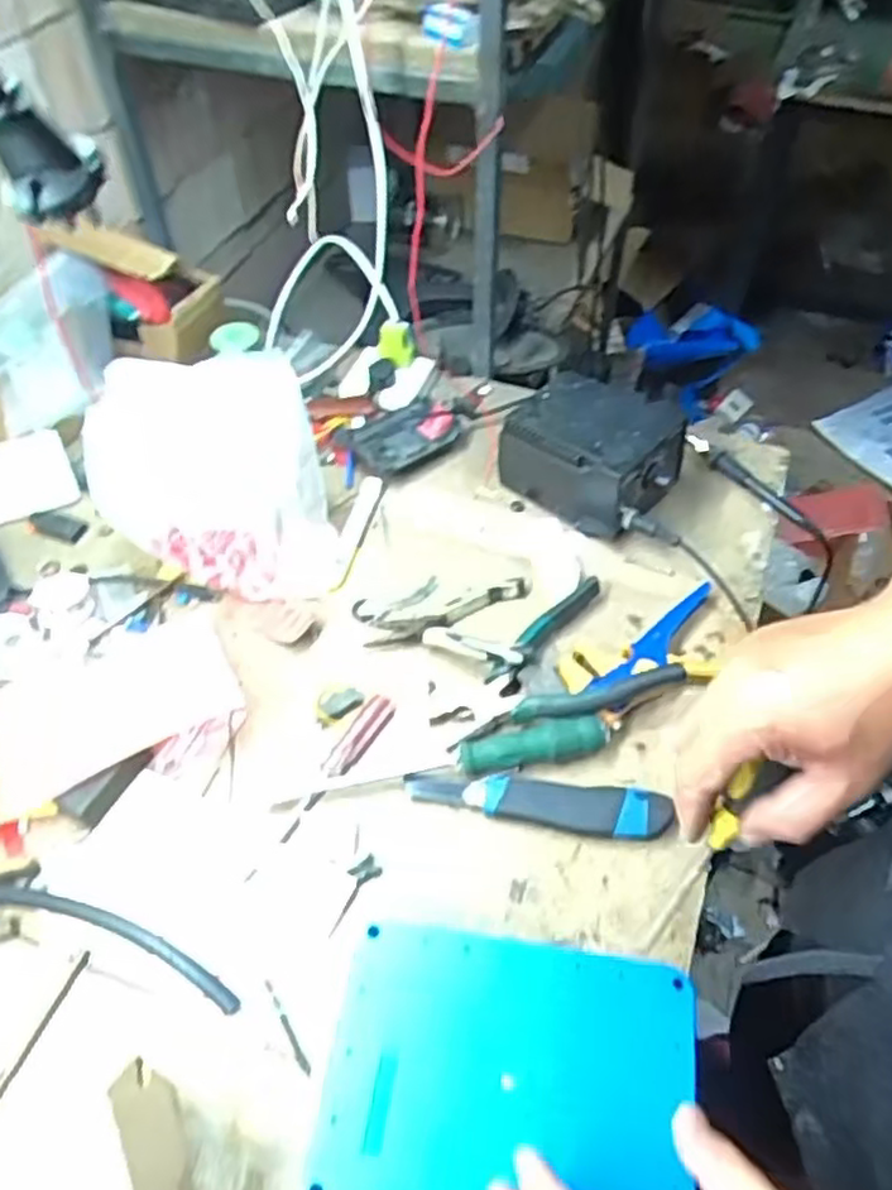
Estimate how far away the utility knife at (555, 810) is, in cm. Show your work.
Edges: (407, 790), (675, 820)
Actual span across the line of sight ≈ 20.0 cm
Span in the image = √((675 − 407)² + (820 − 790)²) = 270 px
Focal length ≈ 820 px
Depth = focal length × actual span ÷ span in the image = 820 × 20.0 ÷ 270 = 60.7 cm
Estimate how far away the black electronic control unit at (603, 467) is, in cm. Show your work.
Edges: (497, 458), (683, 458)
Actual span across the line of sight ≈ 18.0 cm
Span in the image = 683 − 497 = 186 px
Depth = focal length × actual span ÷ span in the image = 820 × 18.0 ÷ 186 = 79.4 cm
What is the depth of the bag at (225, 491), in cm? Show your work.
Edges: (85, 476), (323, 476)
Actual span across the line of sight ≈ 20.7 cm
Span in the image = 323 − 85 = 238 px
Depth = focal length × actual span ÷ span in the image = 820 × 20.7 ÷ 238 = 71.3 cm
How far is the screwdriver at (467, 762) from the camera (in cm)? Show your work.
Edges: (290, 797), (607, 745)
Actual span across the line of sight ≈ 24.5 cm
Span in the image = √((607 − 290)² + (797 − 745)²) = 321 px
Depth = focal length × actual span ÷ span in the image = 820 × 24.5 ÷ 321 = 62.6 cm
